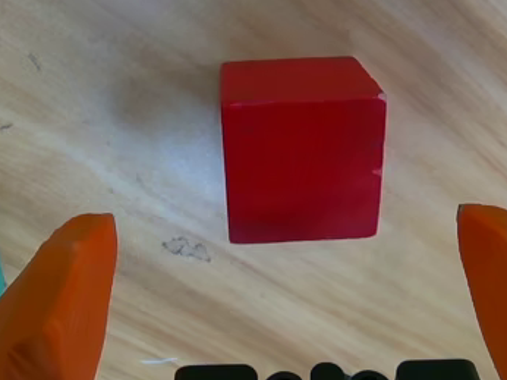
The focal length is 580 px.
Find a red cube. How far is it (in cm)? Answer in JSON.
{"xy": [304, 121], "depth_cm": 13.9}
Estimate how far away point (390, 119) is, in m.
0.183
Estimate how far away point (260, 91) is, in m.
0.144
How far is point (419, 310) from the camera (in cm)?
21.9
